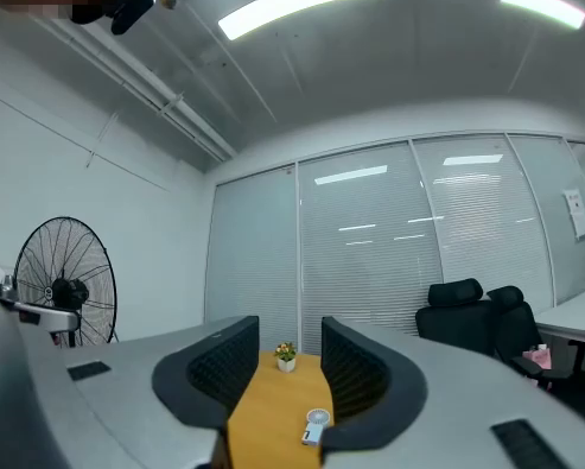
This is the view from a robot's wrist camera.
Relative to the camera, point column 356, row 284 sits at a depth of 1.3 meters.
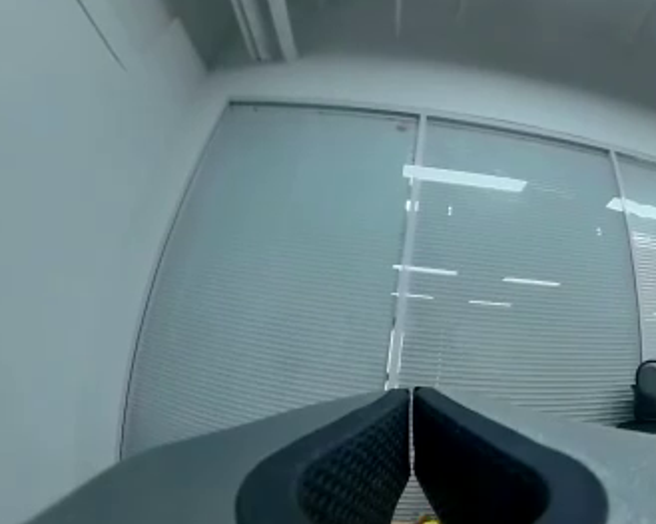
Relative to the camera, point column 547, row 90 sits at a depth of 1.4 meters.
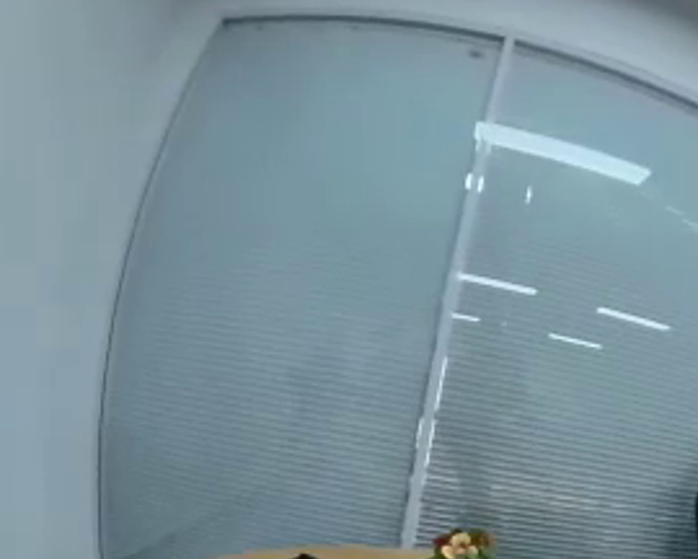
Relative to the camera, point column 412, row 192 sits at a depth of 1.3 meters.
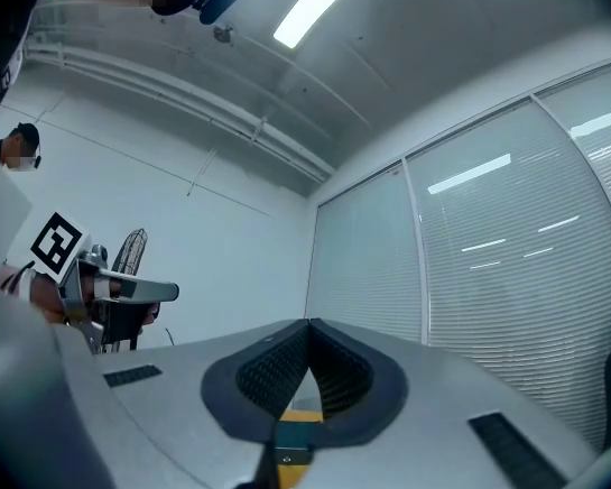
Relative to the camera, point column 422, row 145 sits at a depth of 1.0 meters.
